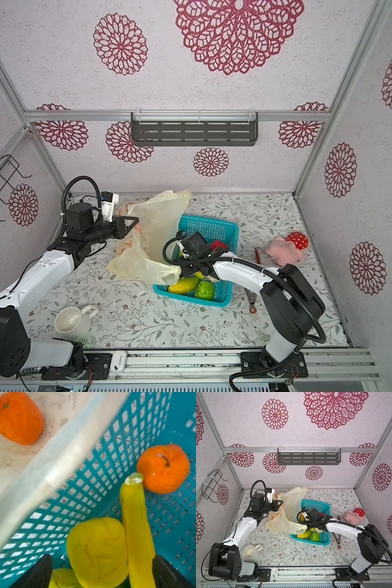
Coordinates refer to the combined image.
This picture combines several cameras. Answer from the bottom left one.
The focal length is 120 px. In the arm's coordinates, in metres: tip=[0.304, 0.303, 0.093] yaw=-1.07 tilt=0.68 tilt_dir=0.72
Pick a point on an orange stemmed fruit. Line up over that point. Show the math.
Orange stemmed fruit: pixel (163, 468)
Where the gripper would land: (104, 556)
Error right in the image ≈ 0.063 m
Error up in the image ≈ 0.082 m
Image right, in the arm's axes = (cos(yaw), sin(yaw)) = (cos(-1.07), sin(-1.07)) = (0.480, -0.877)
Image up, in the arm's axes = (-sin(yaw), cos(yaw)) = (0.877, 0.480)
Move = error right × image right + error up × image up = 0.063 × (0.480, -0.877) + 0.082 × (0.877, 0.480) = (0.102, -0.016) m
Goal = tip + move = (0.304, 0.303) + (0.102, -0.016) = (0.406, 0.287) m
Length of the move = √(0.102² + (-0.016)²) = 0.103 m
Lined up already (within 0.02 m)? 0.103 ≥ 0.02, so no
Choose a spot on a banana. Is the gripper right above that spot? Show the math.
Banana: pixel (135, 523)
Where the gripper would land: (104, 556)
Error right in the image ≈ 0.030 m
Error up in the image ≈ 0.028 m
Image right, in the arm's axes = (cos(yaw), sin(yaw)) = (cos(-1.07), sin(-1.07)) = (0.480, -0.877)
Image up, in the arm's axes = (-sin(yaw), cos(yaw)) = (0.877, 0.480)
Move = error right × image right + error up × image up = 0.030 × (0.480, -0.877) + 0.028 × (0.877, 0.480) = (0.039, -0.013) m
Goal = tip + move = (0.304, 0.303) + (0.039, -0.013) = (0.343, 0.290) m
Length of the move = √(0.039² + (-0.013)²) = 0.041 m
Lined up (within 0.02 m)? 0.041 ≥ 0.02, so no
